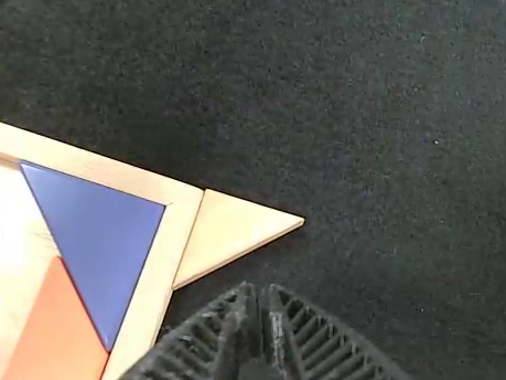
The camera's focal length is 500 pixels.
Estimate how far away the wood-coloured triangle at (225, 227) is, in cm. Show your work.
Actual size ≈ 2.6 cm
Endpoints: (206, 189), (240, 256)
Size in the image = √((240 - 206)² + (256 - 189)²) = 75 px
Depth = focal length · actual size / size in the image = 500 · 2.6 / 75 = 17.3 cm
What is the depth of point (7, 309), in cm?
15.4
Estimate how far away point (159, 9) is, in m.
0.190
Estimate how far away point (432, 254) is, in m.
0.186
